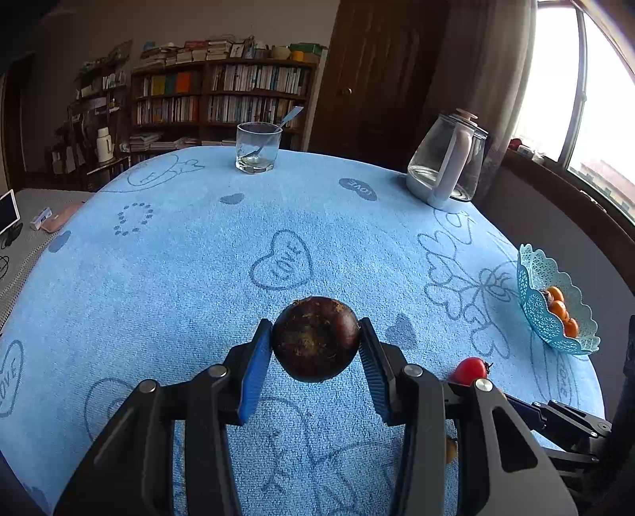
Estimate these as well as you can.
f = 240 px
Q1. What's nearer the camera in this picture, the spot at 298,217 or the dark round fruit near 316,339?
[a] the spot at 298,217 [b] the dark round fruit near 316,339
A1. [b]

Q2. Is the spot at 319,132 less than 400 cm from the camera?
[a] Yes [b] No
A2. [a]

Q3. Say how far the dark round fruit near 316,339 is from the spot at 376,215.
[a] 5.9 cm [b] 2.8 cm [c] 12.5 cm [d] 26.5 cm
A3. [d]

